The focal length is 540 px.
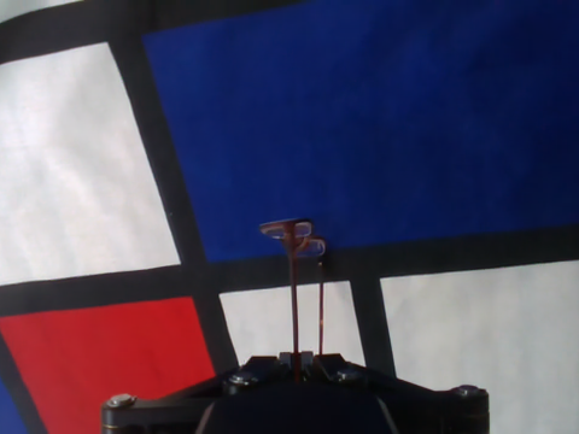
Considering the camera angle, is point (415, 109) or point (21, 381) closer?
point (415, 109)

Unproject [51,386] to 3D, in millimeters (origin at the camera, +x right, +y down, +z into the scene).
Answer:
(-198, 141, 463)

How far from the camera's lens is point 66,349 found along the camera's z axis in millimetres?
444

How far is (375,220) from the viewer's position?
0.36 m

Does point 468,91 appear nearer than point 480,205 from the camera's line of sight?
Yes

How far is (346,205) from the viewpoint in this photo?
35.7cm

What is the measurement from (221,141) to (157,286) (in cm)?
12.5

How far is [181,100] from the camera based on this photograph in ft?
1.14

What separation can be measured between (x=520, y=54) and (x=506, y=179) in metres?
0.07

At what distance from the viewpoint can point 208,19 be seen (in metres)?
0.33

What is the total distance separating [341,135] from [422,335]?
156 millimetres

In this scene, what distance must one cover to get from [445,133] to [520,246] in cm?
9.0

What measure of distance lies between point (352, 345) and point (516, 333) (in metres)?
0.11

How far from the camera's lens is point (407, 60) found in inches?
12.45

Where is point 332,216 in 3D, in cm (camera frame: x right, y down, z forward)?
(2.9, 0.0, 36.2)

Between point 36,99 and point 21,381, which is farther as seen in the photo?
point 21,381

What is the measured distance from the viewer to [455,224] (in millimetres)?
349

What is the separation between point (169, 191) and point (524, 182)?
0.23 metres

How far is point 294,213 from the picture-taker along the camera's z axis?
365mm

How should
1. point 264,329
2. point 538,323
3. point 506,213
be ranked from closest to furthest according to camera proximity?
1. point 506,213
2. point 538,323
3. point 264,329

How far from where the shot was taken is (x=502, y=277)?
1.175ft

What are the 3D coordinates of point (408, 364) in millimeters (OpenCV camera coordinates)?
(87, 108, 397)

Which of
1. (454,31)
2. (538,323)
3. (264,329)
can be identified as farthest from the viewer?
(264,329)
